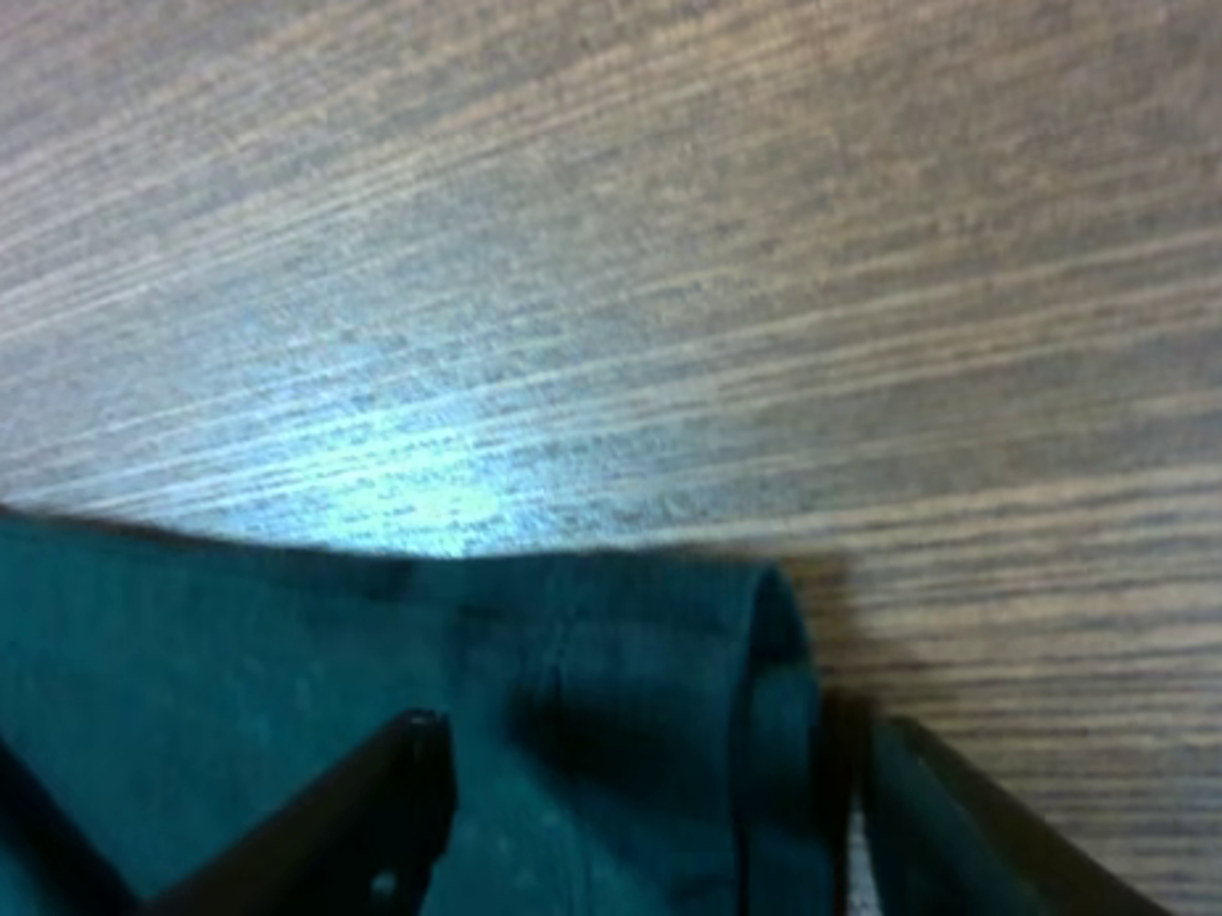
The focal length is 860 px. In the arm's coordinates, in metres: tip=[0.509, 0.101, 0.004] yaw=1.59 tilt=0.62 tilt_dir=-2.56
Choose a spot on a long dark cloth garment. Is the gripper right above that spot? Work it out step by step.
Long dark cloth garment: at (170, 669)
Going straight down, the gripper lands at: (682, 733)
Gap right in the picture ~ -0.091 m
Gap up in the picture ~ 0.000 m
Picture right, in the arm's axes = (cos(yaw), sin(yaw)) = (cos(1.59), sin(1.59)) = (-0.019, 1.000)
Picture up, in the arm's axes = (-sin(yaw), cos(yaw)) = (-1.000, -0.019)
Move = gap right * picture right + gap up * picture up = -0.091 * (-0.019, 1.000) + 0.000 * (-1.000, -0.019) = (0.002, -0.091) m
New position = tip + move = (0.509, 0.101) + (0.002, -0.091) = (0.511, 0.010) m
Distance to move = sqrt(0.002**2 + (-0.091)**2) = 0.091 m
Lined up (within 0.02 m)? 0.091 >= 0.02, so no
